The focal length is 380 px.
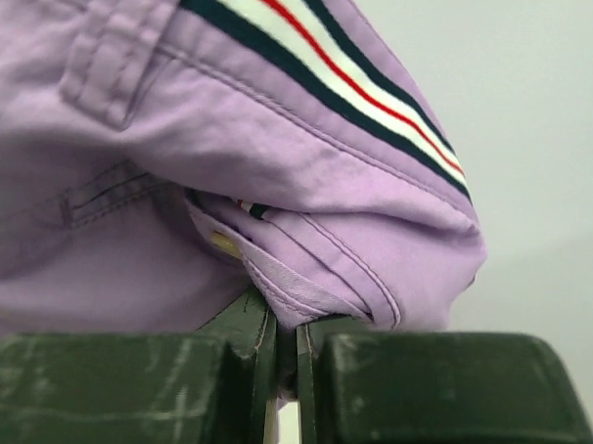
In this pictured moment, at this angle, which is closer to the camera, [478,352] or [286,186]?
[478,352]

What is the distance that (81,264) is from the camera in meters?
0.113

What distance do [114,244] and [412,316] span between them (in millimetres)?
89

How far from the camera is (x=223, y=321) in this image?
0.085 meters

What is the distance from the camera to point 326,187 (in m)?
0.095

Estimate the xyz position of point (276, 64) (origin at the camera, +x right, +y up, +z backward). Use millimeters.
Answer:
(-5, 37, -91)

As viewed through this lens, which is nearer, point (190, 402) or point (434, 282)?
point (190, 402)

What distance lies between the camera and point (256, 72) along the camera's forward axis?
89mm

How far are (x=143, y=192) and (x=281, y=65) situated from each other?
5.5 cm

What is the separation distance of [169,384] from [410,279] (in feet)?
0.262

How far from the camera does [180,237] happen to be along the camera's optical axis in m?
0.118

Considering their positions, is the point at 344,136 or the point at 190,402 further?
the point at 344,136

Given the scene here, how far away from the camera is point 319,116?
96 millimetres

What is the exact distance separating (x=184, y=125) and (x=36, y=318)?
77 millimetres

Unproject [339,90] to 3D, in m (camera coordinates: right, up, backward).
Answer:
(0.011, 0.034, -0.100)

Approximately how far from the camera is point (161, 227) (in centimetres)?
11.6

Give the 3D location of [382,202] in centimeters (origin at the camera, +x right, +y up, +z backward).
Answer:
(2.2, 0.5, -9.9)

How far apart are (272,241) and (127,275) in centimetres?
5.2

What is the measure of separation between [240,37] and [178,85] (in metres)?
0.018

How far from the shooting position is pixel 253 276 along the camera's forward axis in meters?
0.095

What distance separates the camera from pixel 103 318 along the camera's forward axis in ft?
0.385
